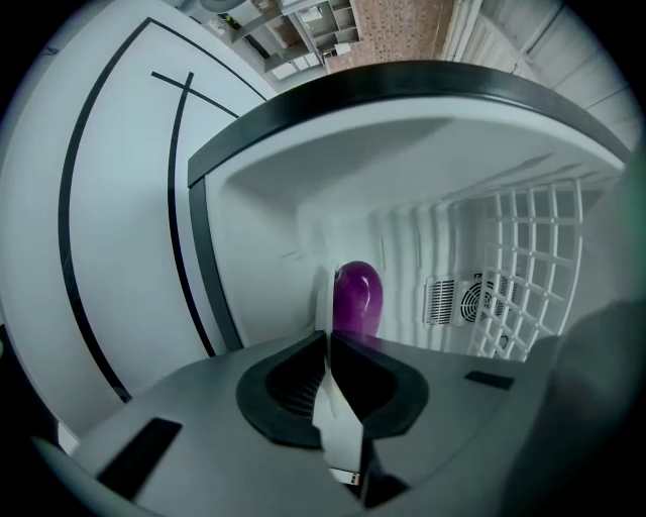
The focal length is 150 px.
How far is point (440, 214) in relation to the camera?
213mm

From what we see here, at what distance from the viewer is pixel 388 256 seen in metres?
0.257

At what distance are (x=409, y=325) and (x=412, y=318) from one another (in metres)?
0.017

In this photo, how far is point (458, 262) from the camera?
0.215 meters

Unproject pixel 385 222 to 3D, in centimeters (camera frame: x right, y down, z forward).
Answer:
(10.2, -5.9, 24.7)

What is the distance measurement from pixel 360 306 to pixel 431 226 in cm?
20.3

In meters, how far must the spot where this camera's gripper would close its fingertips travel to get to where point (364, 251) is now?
0.182

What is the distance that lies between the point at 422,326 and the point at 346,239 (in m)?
0.229

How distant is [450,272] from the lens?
0.224m

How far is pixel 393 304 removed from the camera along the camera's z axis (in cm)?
27.0

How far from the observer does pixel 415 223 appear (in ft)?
0.758

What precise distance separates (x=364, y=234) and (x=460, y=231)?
16.8cm

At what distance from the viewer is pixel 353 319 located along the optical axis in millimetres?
119

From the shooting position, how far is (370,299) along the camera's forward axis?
4.70 inches

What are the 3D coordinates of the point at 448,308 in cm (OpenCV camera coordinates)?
(23.3, 9.7, 23.3)

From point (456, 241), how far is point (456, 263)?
0.037m

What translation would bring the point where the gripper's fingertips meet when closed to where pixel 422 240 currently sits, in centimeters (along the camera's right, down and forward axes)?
(15.7, -8.1, 12.3)

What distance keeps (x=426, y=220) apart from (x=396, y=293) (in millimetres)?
139

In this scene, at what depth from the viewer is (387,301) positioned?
27.3cm

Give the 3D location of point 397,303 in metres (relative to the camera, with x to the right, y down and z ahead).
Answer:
(0.137, 0.088, 0.267)
